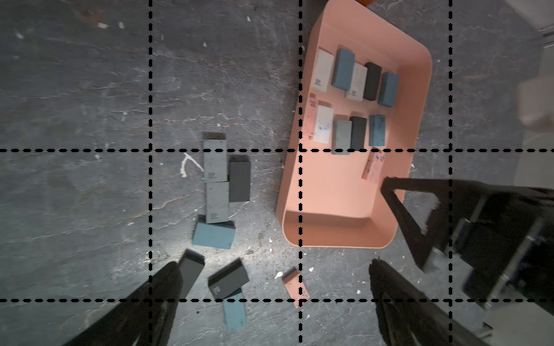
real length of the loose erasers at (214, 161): 5.2 centimetres
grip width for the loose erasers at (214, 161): 2.6 centimetres
